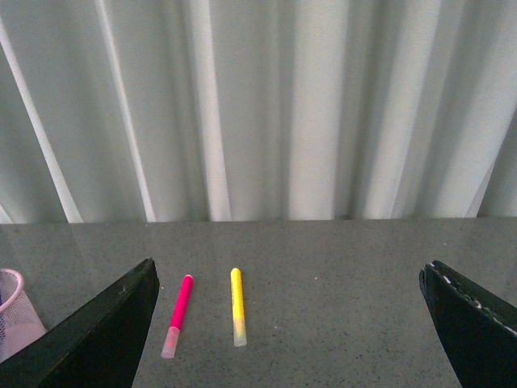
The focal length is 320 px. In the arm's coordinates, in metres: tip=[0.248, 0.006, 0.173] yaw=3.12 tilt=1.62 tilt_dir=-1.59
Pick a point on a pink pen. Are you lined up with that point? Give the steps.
Pink pen: pixel (176, 321)
Going straight down, the gripper lands: below the image
Error right in the image ~ -0.126 m
Error up in the image ~ 0.225 m
Image right, in the arm's axes = (cos(yaw), sin(yaw)) = (cos(3.12), sin(3.12)) = (-1.000, 0.022)
Image up, in the arm's axes = (-sin(yaw), cos(yaw)) = (-0.022, -1.000)
Move = error right * image right + error up * image up = -0.126 * (-1.000, 0.022) + 0.225 * (-0.022, -1.000) = (0.121, -0.228) m
Target = tip + move = (0.248, 0.006) + (0.121, -0.228) = (0.369, -0.222) m
Distance to move = sqrt(0.121**2 + (-0.228)**2) = 0.258 m
Lined up (within 0.02 m)? 0.258 >= 0.02, so no
